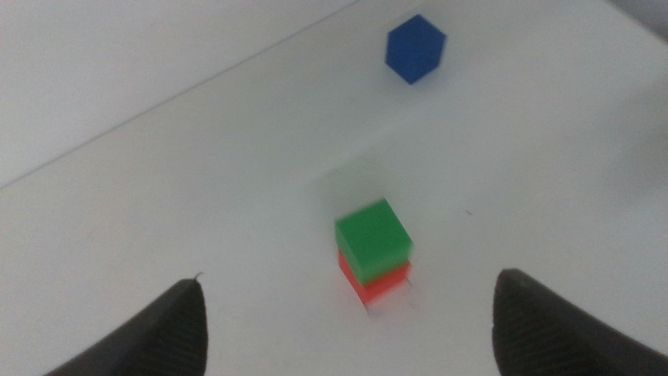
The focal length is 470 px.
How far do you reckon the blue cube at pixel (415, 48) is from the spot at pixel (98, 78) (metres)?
0.373 metres
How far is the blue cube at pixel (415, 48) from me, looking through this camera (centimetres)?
57.4 centimetres
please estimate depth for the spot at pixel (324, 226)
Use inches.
20.7 inches
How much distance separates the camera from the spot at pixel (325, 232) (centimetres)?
52.2 centimetres
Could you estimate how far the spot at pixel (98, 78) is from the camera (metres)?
0.545 metres
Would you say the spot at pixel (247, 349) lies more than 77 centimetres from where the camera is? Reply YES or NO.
NO
